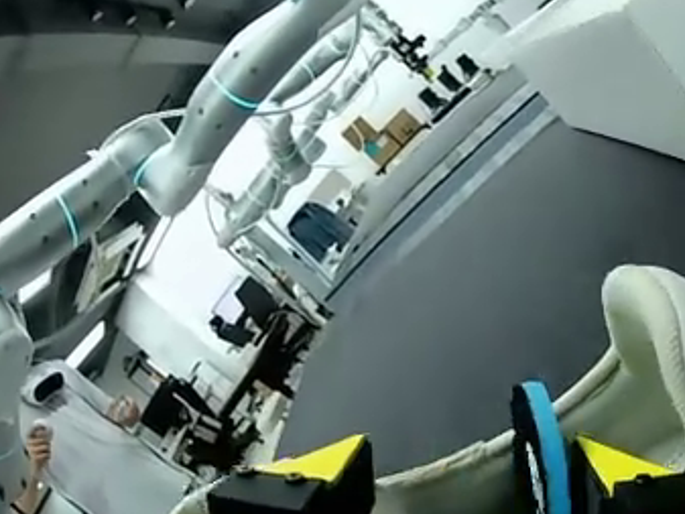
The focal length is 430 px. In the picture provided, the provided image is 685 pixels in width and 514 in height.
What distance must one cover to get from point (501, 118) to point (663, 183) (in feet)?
2.842

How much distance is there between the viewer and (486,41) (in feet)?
11.484

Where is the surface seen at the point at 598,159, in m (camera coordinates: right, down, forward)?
(0.266, -0.111, 0.388)

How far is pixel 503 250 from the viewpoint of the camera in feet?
1.443

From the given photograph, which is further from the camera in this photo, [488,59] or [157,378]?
[157,378]

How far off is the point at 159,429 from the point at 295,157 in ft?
13.336

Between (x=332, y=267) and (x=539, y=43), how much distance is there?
7.735 ft

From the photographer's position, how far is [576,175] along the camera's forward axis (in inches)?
16.18

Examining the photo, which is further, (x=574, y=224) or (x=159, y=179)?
(x=159, y=179)

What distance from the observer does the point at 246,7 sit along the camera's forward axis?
4.342 m

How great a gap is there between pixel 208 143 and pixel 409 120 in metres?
3.909

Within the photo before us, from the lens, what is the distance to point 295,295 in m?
2.197

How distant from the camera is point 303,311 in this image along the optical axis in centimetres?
217.0

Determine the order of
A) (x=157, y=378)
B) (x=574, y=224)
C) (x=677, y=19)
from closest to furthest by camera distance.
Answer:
(x=677, y=19) → (x=574, y=224) → (x=157, y=378)

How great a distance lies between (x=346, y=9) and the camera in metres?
0.493

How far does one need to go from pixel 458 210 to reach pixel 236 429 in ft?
15.130

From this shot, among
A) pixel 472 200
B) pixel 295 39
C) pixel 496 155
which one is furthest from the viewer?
pixel 496 155

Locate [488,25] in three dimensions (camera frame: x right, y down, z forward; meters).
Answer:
(1.172, -2.137, 3.314)

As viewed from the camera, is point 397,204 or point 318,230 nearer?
point 397,204

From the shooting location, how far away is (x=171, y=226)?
550.8 centimetres

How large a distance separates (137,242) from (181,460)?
2.660 m

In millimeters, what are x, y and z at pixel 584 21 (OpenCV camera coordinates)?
(153, -171, 230)

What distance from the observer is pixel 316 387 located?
0.713 meters
